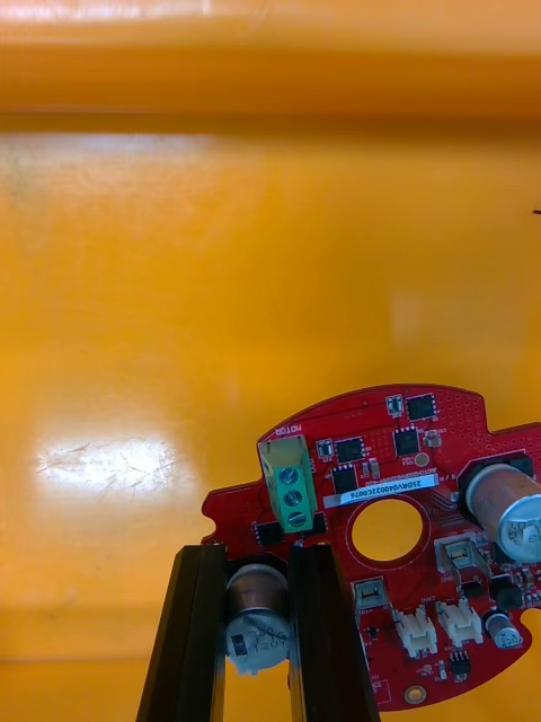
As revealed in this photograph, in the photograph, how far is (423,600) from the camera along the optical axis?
0.379ft

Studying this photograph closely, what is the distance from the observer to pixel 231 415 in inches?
7.15

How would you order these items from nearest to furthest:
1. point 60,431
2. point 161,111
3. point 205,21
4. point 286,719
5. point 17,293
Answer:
point 205,21 → point 161,111 → point 17,293 → point 60,431 → point 286,719

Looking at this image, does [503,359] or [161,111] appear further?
[503,359]

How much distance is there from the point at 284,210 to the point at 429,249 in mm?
54

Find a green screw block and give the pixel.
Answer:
[287,490]

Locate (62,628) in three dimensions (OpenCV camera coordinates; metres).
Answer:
(-0.104, 0.147, 0.231)

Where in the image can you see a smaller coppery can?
(257, 592)

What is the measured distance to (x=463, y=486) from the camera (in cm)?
11.0

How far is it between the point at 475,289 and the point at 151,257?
0.12 m

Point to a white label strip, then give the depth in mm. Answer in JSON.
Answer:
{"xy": [378, 485], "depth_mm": 109}

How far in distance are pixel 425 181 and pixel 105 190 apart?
107 millimetres

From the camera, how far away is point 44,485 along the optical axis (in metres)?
0.19

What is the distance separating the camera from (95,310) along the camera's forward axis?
0.16 meters

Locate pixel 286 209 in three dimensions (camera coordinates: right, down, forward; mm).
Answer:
(9, -48, 150)

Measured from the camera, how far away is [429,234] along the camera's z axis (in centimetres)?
15.4

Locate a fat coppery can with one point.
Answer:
(502,502)

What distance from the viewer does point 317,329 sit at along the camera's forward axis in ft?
0.55

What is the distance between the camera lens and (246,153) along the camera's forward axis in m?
0.14

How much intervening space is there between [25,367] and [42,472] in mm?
51

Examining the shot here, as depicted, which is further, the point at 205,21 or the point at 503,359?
the point at 503,359
